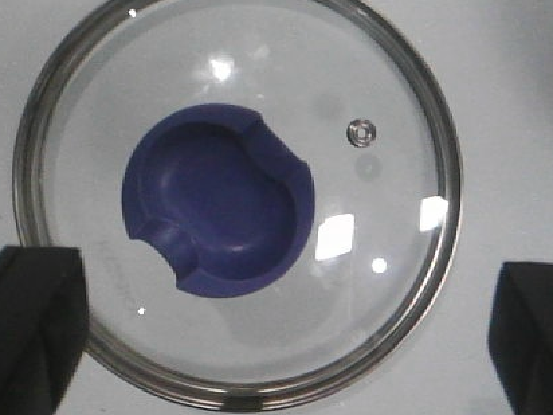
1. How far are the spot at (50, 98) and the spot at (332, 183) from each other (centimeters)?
11.9
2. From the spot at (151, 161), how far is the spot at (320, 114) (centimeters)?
7.9
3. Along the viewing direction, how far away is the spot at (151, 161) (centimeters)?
20.9
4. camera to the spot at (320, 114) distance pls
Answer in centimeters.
26.0
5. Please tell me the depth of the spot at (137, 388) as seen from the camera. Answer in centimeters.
27.9
